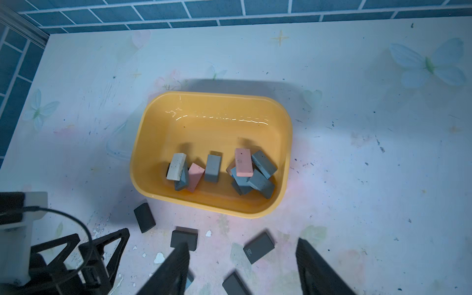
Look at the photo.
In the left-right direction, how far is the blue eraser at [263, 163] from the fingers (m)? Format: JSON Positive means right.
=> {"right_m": 0.040}
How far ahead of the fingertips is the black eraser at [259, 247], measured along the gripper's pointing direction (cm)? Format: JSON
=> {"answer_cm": 11.0}
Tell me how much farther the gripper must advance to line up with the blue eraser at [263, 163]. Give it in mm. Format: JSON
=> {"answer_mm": 174}
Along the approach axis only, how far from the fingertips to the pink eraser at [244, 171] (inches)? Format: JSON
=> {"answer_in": 5.9}
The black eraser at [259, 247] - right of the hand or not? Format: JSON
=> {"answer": true}
